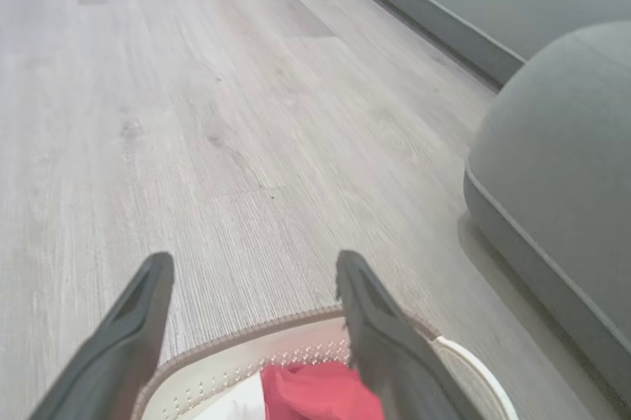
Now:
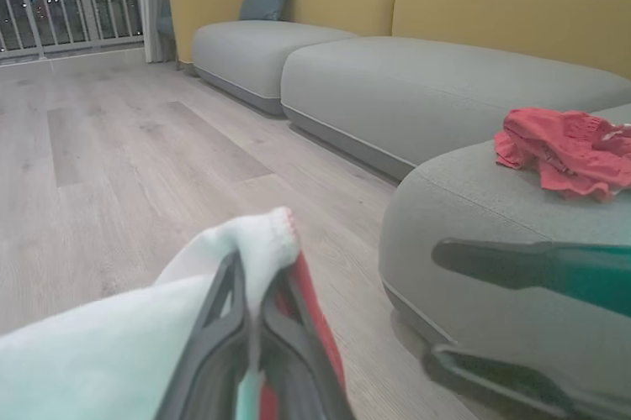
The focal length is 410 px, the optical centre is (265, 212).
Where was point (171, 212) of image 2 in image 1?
[209, 56]
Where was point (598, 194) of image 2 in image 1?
out of view
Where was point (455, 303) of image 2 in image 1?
[581, 221]
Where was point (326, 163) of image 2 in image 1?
[398, 37]
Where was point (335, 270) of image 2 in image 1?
[397, 158]
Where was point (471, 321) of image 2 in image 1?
[597, 247]
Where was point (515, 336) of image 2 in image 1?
out of view
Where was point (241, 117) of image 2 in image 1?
out of view
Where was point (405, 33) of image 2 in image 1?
out of view
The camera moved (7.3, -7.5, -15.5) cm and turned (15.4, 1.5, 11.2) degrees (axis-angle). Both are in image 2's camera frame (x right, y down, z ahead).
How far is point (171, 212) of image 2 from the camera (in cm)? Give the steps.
Same point in image 1: (209, 56)
Lens distortion: small
Corrected for the turn = (209, 56) rotated by (-15.4, -1.5, -11.2) degrees = (184, 186)
Shift in y = 186 - 212 = -26 px
Pixels from centre = 186 - 212 = -26 px
Depth = (focal length * move down - pixels from centre * move ahead) / shift = (410 * (-7.5) - (-26) * (-15.5)) / (-26) = (-3075 - 403) / (-26) = -3478 / (-26) = 133.8 cm
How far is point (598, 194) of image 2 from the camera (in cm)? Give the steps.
Same point in image 1: out of view, so can't triangulate
Estimated depth ≈ 51.1 cm
